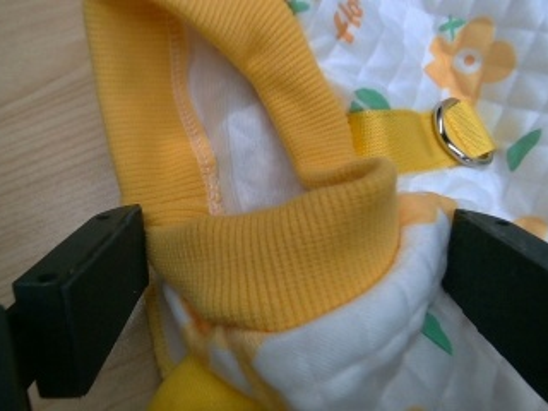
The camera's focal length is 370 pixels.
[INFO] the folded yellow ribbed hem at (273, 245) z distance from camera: 7cm
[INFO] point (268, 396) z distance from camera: 7cm
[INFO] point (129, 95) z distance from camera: 9cm
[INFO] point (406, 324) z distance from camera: 7cm
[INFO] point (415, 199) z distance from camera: 9cm
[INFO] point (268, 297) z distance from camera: 7cm
